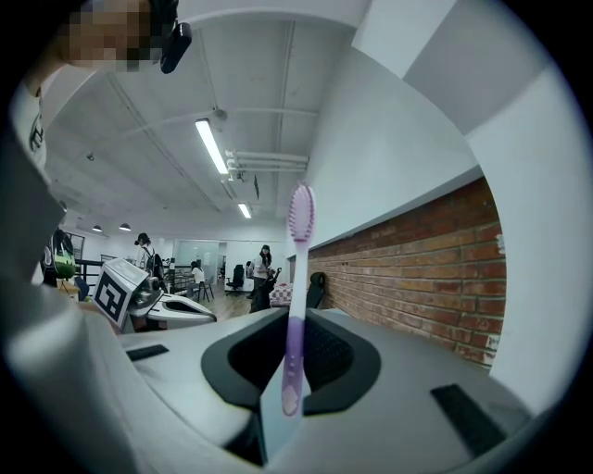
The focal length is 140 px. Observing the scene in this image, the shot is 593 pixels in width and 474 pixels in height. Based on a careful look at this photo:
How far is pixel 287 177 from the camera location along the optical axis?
286.2cm

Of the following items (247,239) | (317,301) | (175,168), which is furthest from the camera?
(247,239)

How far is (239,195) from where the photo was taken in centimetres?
310.0

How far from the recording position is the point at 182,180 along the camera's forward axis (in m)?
2.989

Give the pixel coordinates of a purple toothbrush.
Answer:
(294, 305)

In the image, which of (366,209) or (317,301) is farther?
(317,301)

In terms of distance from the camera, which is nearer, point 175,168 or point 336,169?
point 336,169

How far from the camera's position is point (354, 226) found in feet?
2.708

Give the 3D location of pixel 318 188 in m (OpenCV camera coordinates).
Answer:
(0.254, -0.538, 1.536)

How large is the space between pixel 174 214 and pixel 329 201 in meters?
5.981

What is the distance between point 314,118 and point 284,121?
0.393m

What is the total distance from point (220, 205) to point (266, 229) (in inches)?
73.09

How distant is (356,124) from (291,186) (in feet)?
8.489

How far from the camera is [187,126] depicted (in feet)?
5.104

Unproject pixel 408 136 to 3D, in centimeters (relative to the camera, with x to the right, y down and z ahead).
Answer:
(44.2, -39.0, 39.2)

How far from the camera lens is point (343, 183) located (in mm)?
957

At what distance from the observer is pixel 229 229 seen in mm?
4818

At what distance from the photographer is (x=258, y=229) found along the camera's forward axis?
5.050 meters
